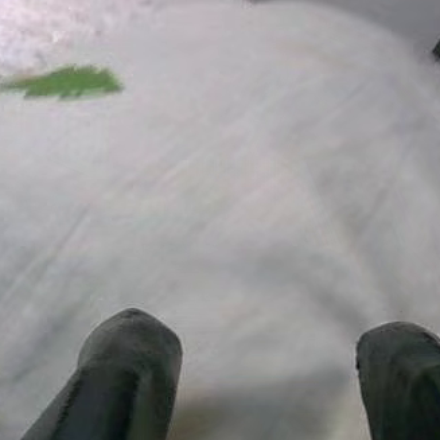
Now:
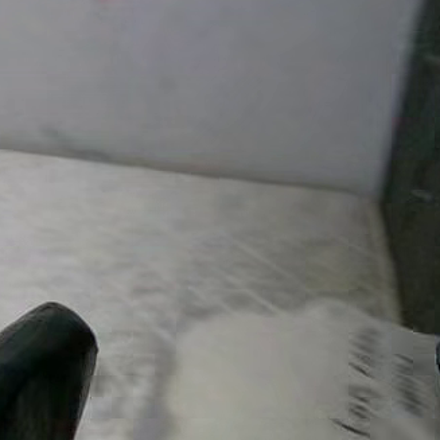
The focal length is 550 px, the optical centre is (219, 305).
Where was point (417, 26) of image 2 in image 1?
out of view
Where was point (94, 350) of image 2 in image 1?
on the gripper
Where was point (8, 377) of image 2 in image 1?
on the gripper
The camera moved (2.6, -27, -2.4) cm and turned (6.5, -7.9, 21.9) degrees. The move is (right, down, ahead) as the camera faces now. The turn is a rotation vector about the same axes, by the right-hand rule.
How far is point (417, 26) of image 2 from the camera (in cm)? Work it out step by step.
Match in image 1: out of view, so can't triangulate
Estimated depth: about 105.9 cm
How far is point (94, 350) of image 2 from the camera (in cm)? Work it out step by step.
Match in image 1: it moves with the camera, so can't triangulate
Estimated depth: about 10.5 cm
